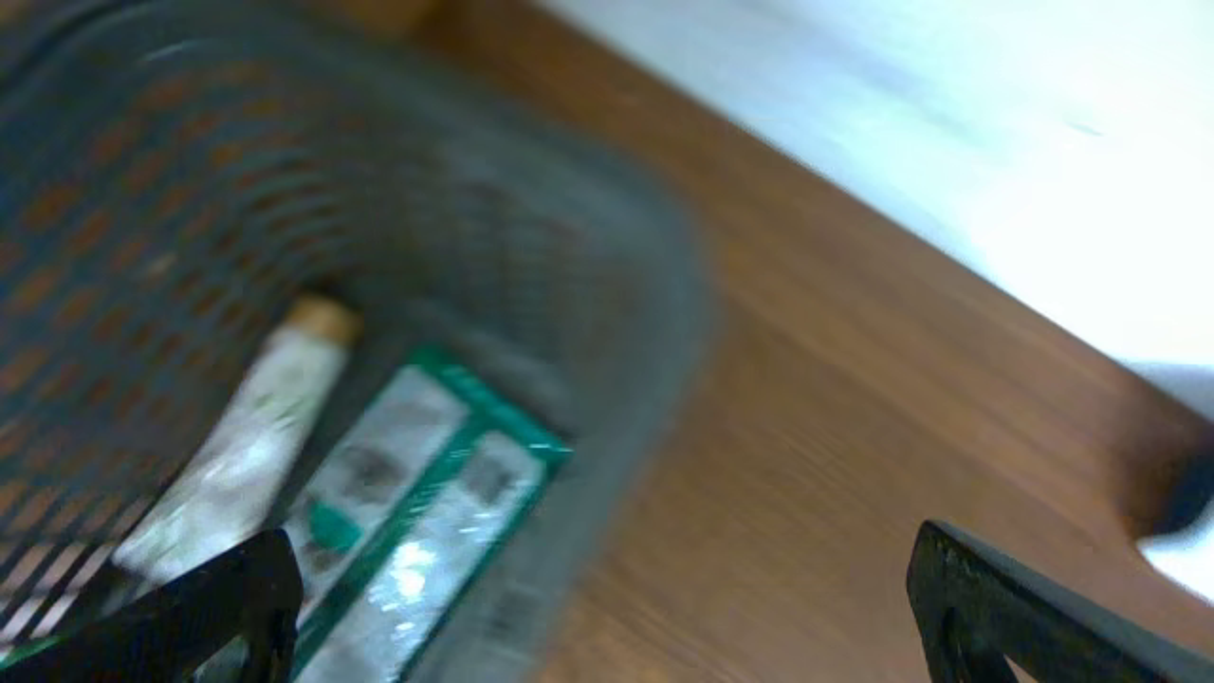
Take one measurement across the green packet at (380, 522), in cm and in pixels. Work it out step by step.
Physical size: about 13.1 cm
Edges: (317, 473), (463, 587)
Size in the image = sqrt((463 - 317)^2 + (587 - 473)^2) = 185 px
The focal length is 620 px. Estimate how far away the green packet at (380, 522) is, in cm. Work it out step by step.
Depth = focal length * physical size / size in the image = 620 * 13.1 / 185 = 43.9 cm
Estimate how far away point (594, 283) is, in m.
0.29
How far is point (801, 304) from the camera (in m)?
0.53
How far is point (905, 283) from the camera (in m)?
0.54
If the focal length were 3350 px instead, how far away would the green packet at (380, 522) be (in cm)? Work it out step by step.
Depth = focal length * physical size / size in the image = 3350 * 13.1 / 185 = 237.2 cm
